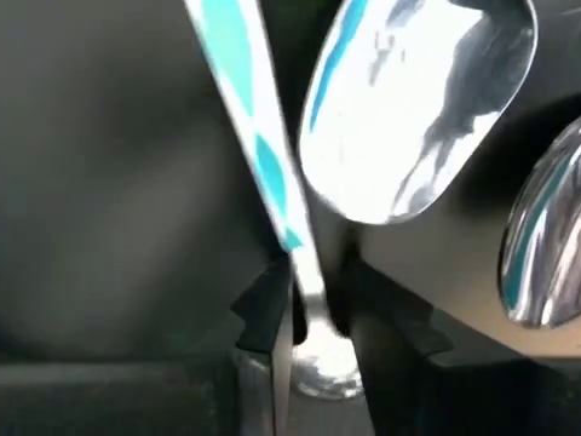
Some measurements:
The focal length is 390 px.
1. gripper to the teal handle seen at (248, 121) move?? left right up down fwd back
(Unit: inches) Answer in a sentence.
The move is 0.7 inches to the left, 1.8 inches up and 0.3 inches back.
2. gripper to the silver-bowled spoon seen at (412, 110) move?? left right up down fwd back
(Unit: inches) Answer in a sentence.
The move is 0.6 inches to the right, 1.9 inches up and 0.6 inches back.
